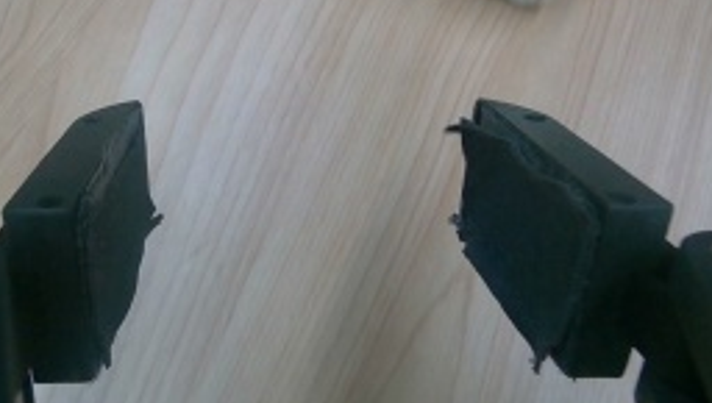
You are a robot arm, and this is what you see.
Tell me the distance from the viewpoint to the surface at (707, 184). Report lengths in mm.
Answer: About 159 mm
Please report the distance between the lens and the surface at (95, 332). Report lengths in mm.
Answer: About 78 mm
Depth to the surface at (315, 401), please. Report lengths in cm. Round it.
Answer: About 14 cm
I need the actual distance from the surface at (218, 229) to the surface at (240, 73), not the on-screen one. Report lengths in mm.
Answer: About 49 mm
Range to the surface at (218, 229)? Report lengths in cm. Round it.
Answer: About 16 cm
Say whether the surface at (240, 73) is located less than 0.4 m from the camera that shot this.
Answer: Yes
